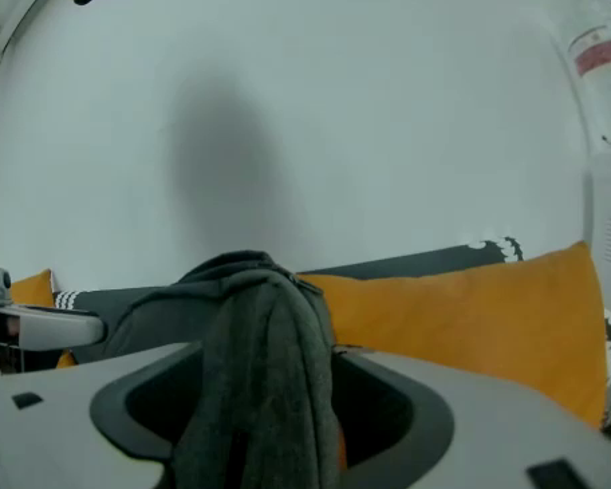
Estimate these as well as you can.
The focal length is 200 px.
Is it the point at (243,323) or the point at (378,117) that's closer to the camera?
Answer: point at (243,323)
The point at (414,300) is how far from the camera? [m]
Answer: 0.215
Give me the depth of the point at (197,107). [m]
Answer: 0.342
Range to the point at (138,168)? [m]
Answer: 0.365
